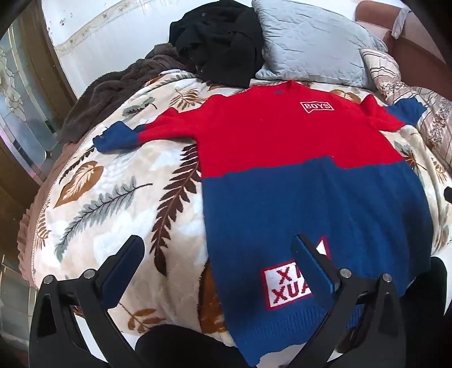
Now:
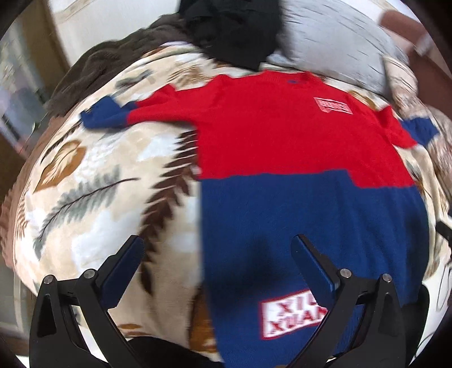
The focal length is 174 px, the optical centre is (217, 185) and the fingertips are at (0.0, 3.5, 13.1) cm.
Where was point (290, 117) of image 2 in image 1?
[277, 122]
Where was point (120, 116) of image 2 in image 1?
[132, 137]
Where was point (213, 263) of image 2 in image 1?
[217, 242]
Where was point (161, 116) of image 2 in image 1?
[167, 134]
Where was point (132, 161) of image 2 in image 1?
[146, 171]
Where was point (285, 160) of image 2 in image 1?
[274, 156]
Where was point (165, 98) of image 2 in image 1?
[169, 119]
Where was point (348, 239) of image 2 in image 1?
[338, 214]
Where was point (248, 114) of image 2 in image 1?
[240, 125]
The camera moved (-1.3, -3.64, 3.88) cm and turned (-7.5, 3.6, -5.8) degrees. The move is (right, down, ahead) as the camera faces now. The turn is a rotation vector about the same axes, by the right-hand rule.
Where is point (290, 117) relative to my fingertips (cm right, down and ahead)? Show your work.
Match in image 1: (277, 122)
Lens distortion: too large to triangulate
Depth ≈ 25.8 cm
Right of the camera ≈ 12.3 cm
Down from the camera ≈ -11.4 cm
From the fingertips = (right, down, depth) - fingertips = (12.3, -11.4, 25.8) - (0.0, 3.5, 13.1) = (12.3, -14.9, 12.7) cm
Would the fingertips close on that exact spot? no
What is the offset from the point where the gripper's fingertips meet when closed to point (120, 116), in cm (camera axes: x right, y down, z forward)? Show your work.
Match in image 1: (132, 137)
Lens distortion: too large to triangulate
Depth ≈ 24.3 cm
Right of the camera ≈ -16.2 cm
Down from the camera ≈ -11.5 cm
From the fingertips = (right, down, depth) - fingertips = (-16.2, -11.5, 24.3) - (0.0, 3.5, 13.1) = (-16.2, -15.0, 11.2) cm
Would the fingertips close on that exact spot? no
